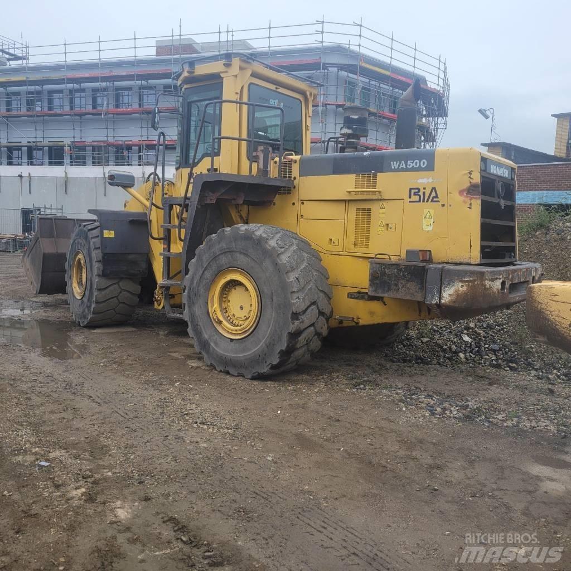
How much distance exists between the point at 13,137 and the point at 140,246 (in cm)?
3723

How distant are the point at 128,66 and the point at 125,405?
121ft

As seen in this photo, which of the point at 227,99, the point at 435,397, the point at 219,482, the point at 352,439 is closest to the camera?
the point at 219,482

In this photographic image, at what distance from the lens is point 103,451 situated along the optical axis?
4.00 meters

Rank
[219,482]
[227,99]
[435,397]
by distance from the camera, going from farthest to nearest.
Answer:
[227,99]
[435,397]
[219,482]

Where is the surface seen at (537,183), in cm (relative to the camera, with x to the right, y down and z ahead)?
(723, -294, 1677)

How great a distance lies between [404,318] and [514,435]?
5.46ft

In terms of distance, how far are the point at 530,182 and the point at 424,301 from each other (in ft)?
43.9

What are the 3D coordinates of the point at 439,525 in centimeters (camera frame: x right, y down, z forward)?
(83, 130, 316)

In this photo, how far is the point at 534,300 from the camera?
12.7 feet

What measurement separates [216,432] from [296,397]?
1106 mm

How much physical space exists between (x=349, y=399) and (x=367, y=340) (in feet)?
7.29

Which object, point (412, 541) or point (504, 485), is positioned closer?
point (412, 541)

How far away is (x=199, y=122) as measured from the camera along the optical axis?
290 inches

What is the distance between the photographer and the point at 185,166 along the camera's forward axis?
300 inches

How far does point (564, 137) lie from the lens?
113ft

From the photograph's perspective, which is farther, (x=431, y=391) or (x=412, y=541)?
(x=431, y=391)

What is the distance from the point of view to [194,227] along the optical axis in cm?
681

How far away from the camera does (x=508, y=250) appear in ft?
19.9

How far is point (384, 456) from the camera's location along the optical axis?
4039 mm

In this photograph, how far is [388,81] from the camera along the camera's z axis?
32.6 meters

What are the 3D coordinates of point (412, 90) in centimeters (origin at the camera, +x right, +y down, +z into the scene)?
(144, -220, 659)

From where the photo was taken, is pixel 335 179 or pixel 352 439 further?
pixel 335 179
